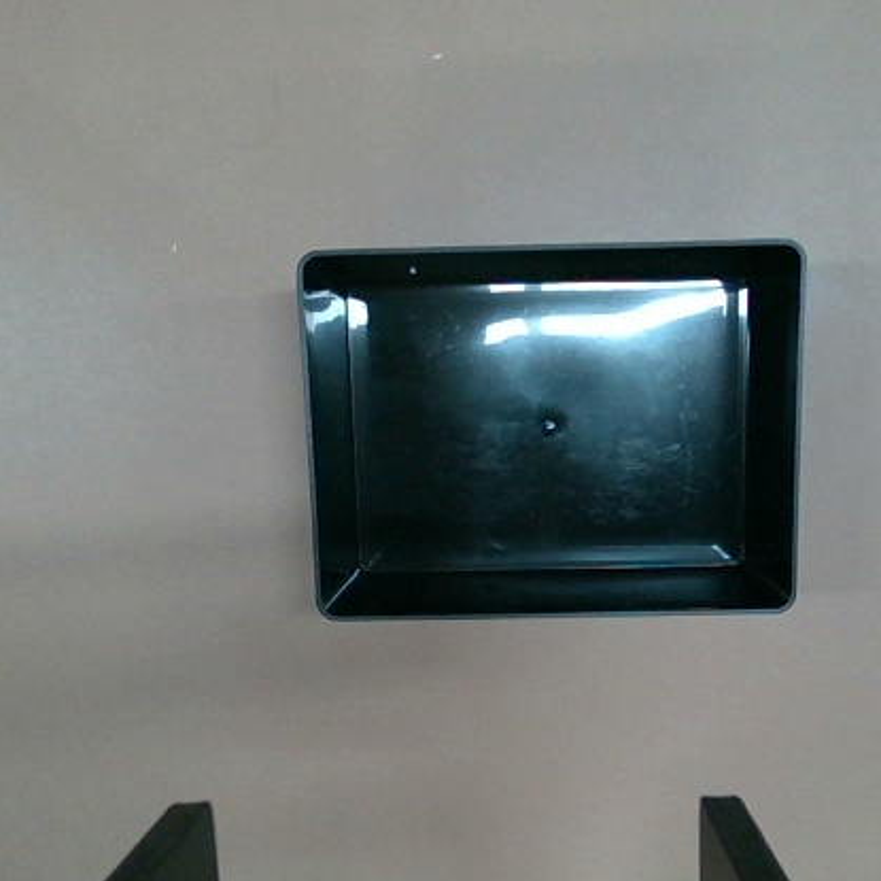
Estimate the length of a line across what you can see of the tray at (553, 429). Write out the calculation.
Actual size ~ 33.2 cm
Edge pixels: (311, 435), (797, 425)
Apparent size = sqrt((797 - 311)**2 + (435 - 425)**2) = 486 px
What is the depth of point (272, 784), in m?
0.683
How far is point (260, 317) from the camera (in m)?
0.626
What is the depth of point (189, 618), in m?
0.664
